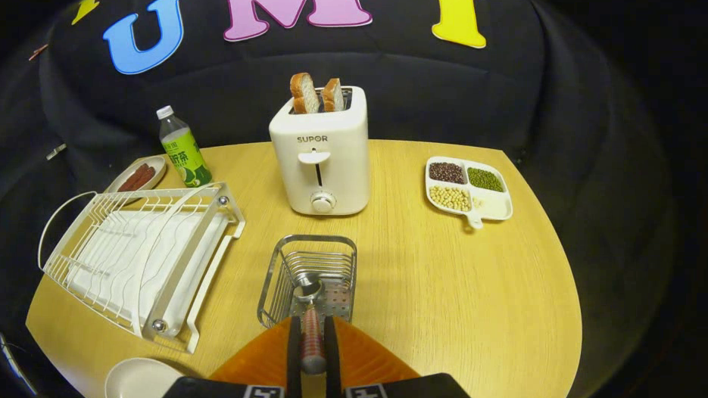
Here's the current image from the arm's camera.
distance from camera to the toaster at (321, 157): 27.4 cm
depth to the spot at pixel (191, 363): 17.1 cm
depth order the spot at pixel (267, 69) vs the spot at pixel (384, 209) - farther: the spot at pixel (267, 69)
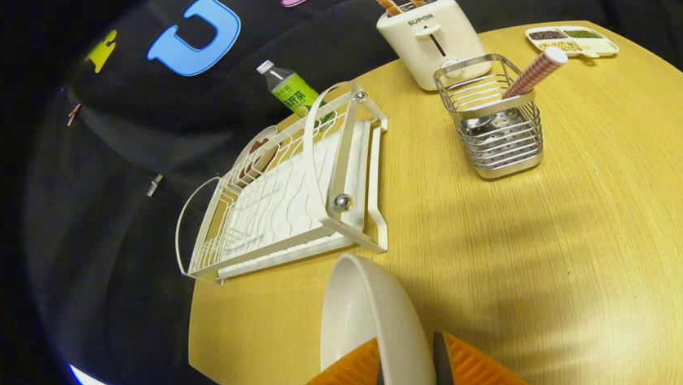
distance from camera to the bench at (622, 255): 10.2 cm
depth to the pale toaster at (429, 38): 28.6 cm
depth order the spot at pixel (458, 384) vs the rack at (288, 188) - farther: the rack at (288, 188)
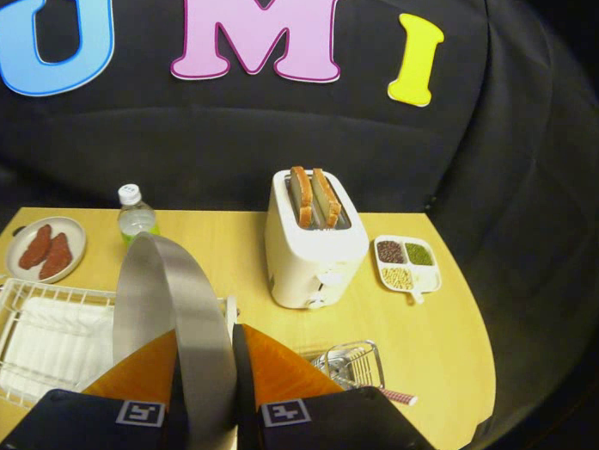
distance from camera to the white toaster at (313, 250): 36.0 cm
depth to the spot at pixel (119, 169): 52.4 cm
depth order the spot at pixel (131, 231) vs the grey plate at (184, 319) - farther: the spot at pixel (131, 231)
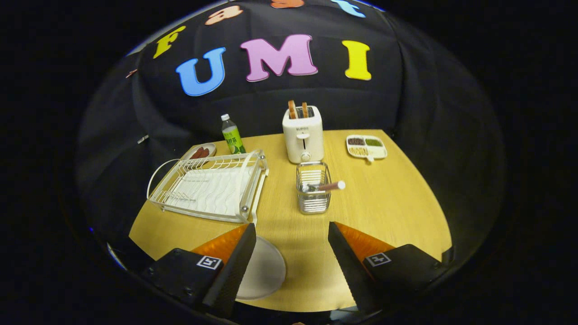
distance from camera to the white toaster at (303, 134): 41.4 cm
depth to the white dish rack at (212, 188): 43.2 cm
depth order the wooden table at (388, 203) vs the brown handle at (331, 185) - farther: the wooden table
